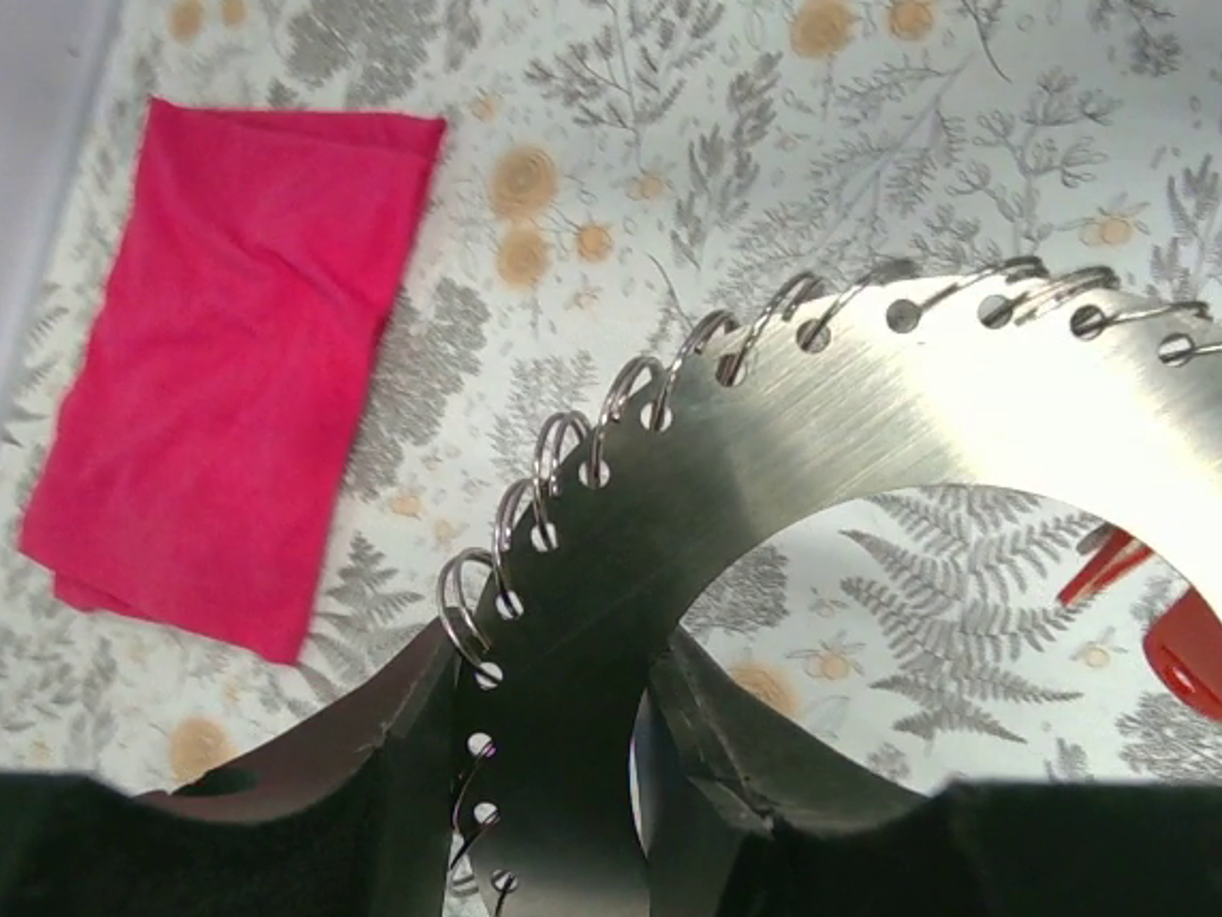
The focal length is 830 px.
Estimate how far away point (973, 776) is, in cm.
33.8
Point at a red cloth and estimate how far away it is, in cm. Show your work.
Pixel: (182, 503)
Opposite edges: (153, 619), (293, 112)
Size in pixels = sqrt((293 - 153)^2 + (619 - 112)^2) = 526 px
Real size: about 30.5 cm
Distance = focal length * real size / size in pixels = 830 * 30.5 / 526 = 48.1 cm
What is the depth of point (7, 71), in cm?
53.1
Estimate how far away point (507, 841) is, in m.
0.12
